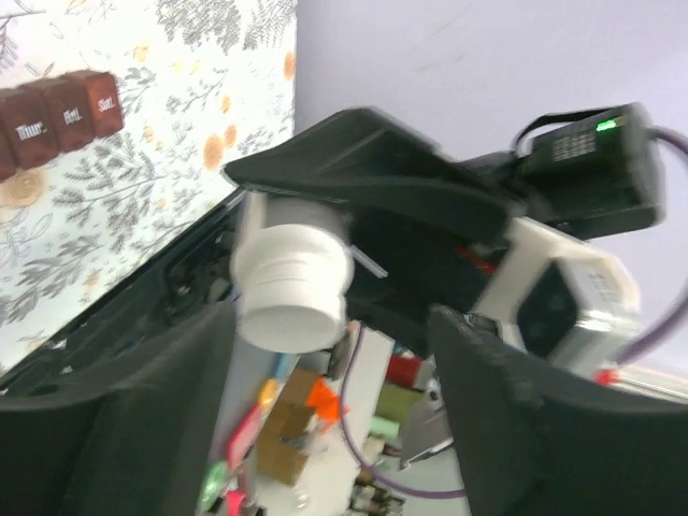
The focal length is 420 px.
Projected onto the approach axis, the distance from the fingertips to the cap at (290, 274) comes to 14 millimeters.
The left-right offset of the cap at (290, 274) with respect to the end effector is 15 millimeters left.
